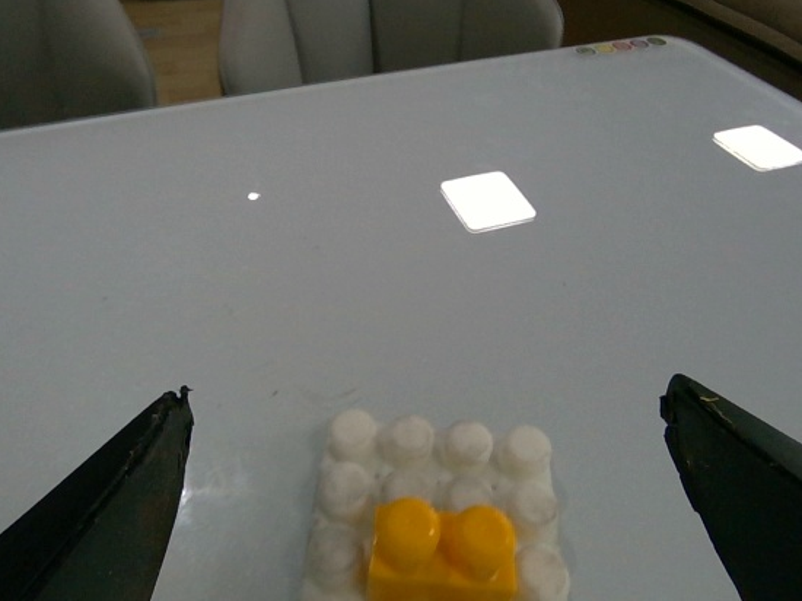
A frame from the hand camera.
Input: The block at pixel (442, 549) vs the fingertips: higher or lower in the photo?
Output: lower
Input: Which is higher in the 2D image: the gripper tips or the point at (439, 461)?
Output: the gripper tips
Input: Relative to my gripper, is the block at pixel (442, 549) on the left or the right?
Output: right
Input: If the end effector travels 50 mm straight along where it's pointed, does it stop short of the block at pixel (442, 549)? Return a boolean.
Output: true
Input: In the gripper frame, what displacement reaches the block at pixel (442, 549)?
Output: right: 27 mm, then down: 161 mm, then forward: 75 mm
